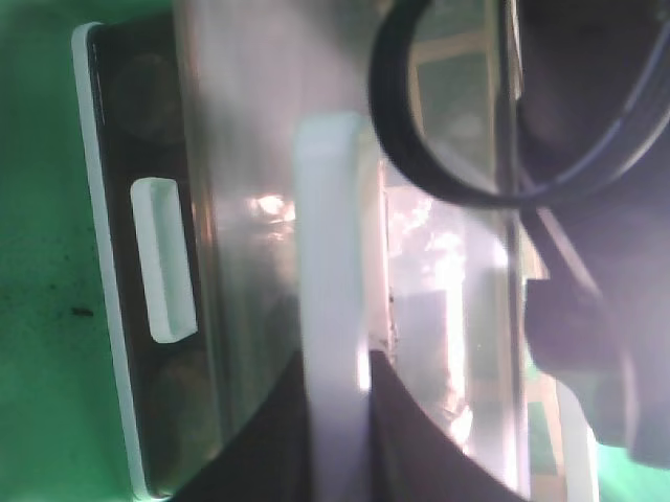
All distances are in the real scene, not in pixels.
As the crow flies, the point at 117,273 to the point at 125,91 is 11.8 centimeters.
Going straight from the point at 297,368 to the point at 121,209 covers 27.0 centimeters.
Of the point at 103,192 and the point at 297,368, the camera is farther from the point at 103,192.
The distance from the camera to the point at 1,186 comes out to 31.5 centimeters.
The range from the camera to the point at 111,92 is 33.9 centimeters.
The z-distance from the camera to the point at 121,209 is 33.3 centimeters.
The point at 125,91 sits 33.6 centimeters from the camera.
